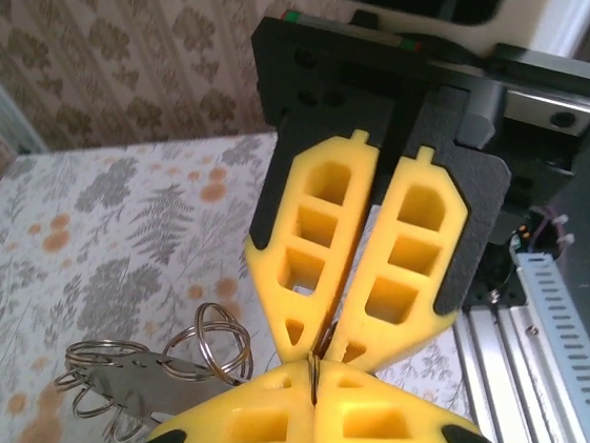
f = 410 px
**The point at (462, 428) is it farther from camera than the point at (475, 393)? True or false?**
false

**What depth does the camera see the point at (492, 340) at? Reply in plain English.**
Around 418 millimeters.

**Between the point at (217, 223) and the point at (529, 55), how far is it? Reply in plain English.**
I get 509 millimeters.

